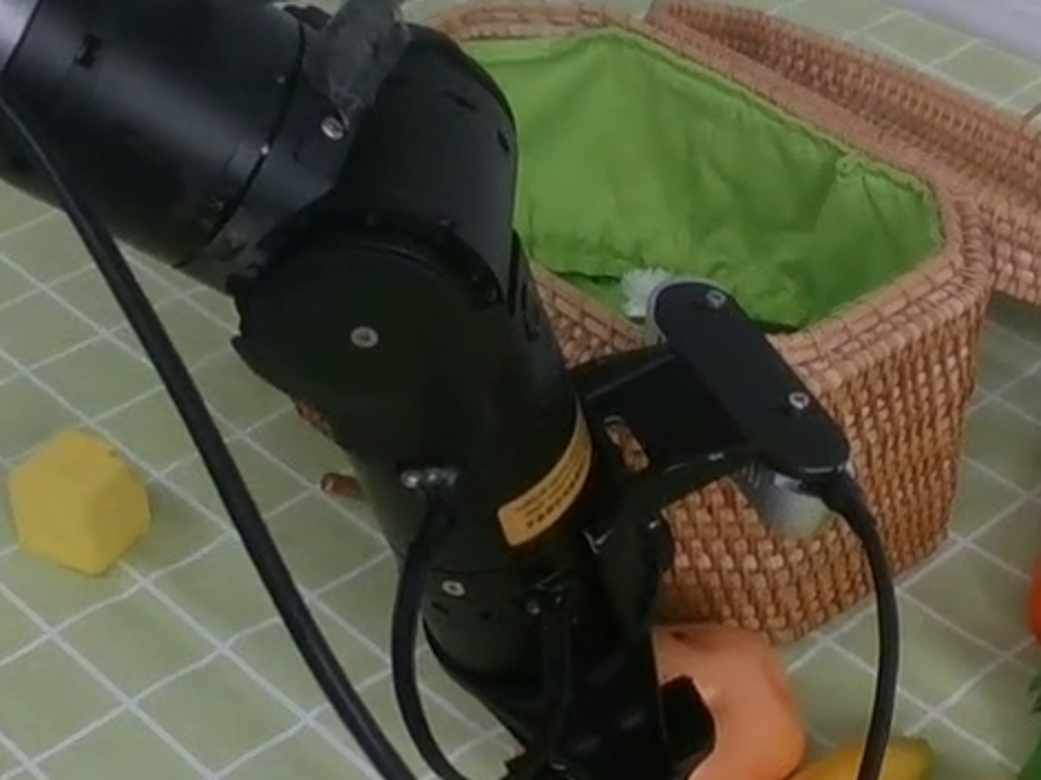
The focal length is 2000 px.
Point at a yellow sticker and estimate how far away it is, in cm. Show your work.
Pixel: (542, 504)
Endpoints: (509, 542), (589, 442)
Span in the image = sqrt((589 - 509)^2 + (542 - 442)^2) = 128 px
Actual span: about 3.1 cm
Depth = focal length * actual span / span in the image = 2000 * 3.1 / 128 = 48.4 cm
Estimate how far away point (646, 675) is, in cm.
53.5
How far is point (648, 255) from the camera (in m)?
0.823
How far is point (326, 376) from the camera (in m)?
0.423
